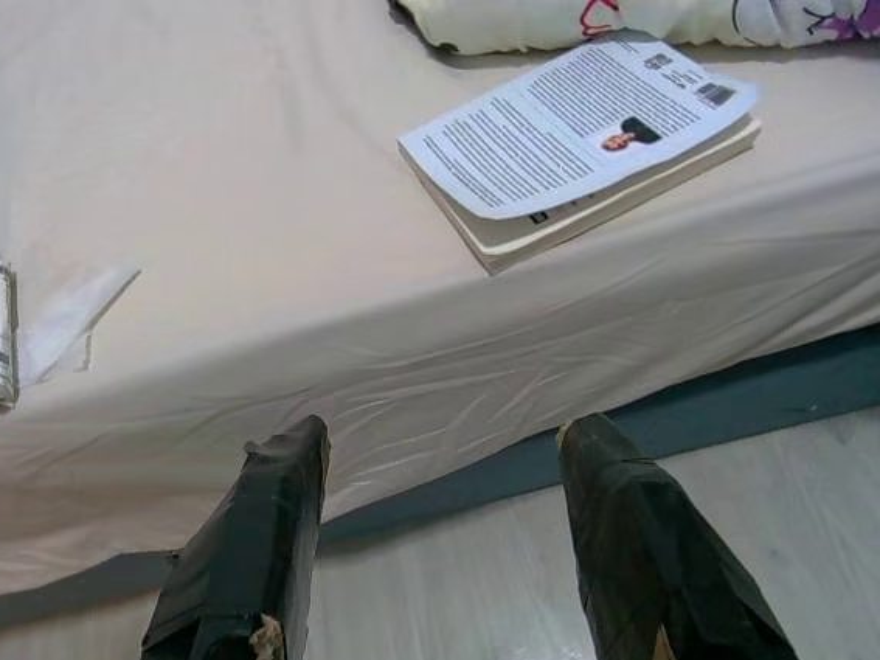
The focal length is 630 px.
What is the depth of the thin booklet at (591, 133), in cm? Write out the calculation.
True size: about 20.1 cm
Opposite edges: (443, 208), (712, 73)
Size in the image = sqrt((712 - 443)^2 + (208 - 73)^2) = 301 px
Depth = focal length * true size / size in the image = 630 * 20.1 / 301 = 42.1 cm
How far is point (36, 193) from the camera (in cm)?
55.5
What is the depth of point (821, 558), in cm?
67.7
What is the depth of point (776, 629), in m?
0.063
